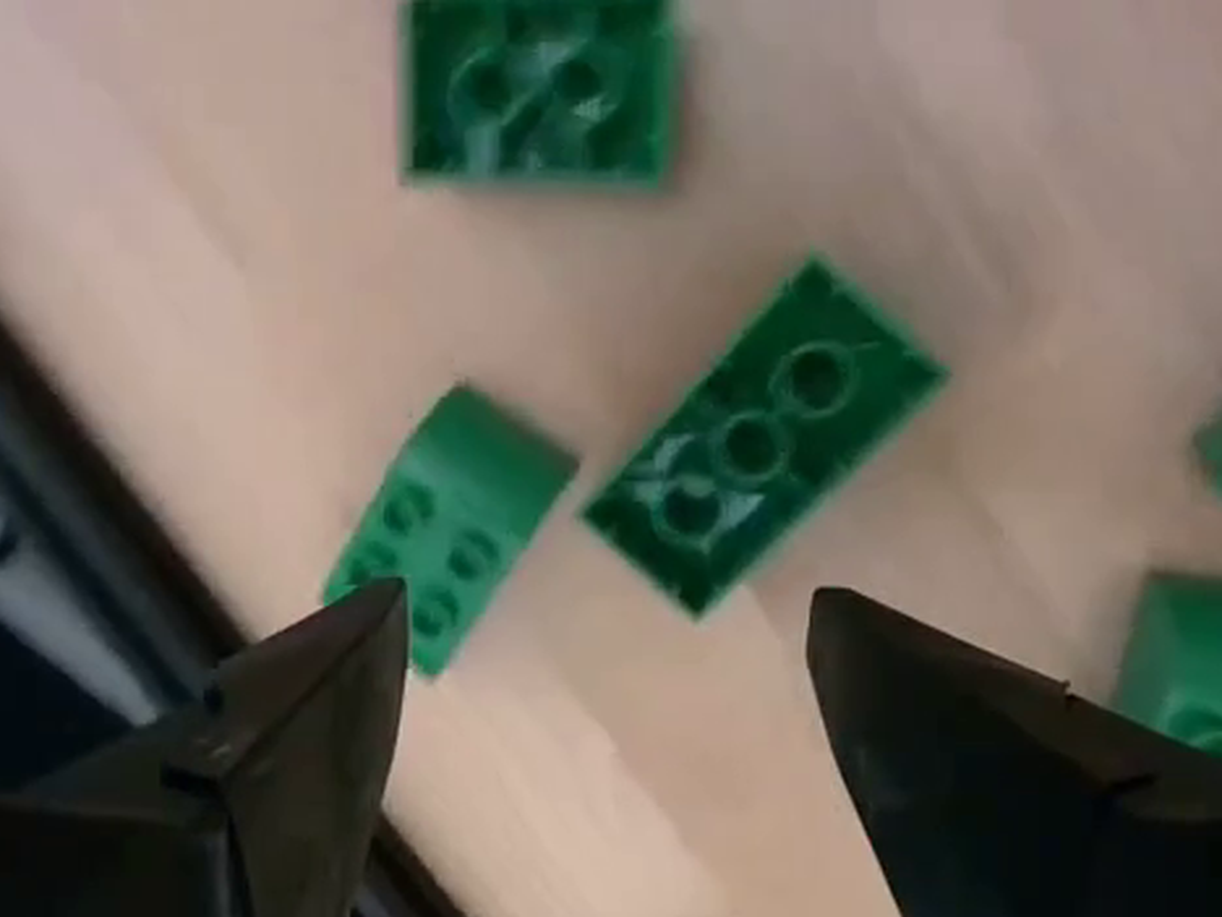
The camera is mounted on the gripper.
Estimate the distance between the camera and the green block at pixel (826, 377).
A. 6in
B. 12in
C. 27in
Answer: A
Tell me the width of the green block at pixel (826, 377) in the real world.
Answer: 1in
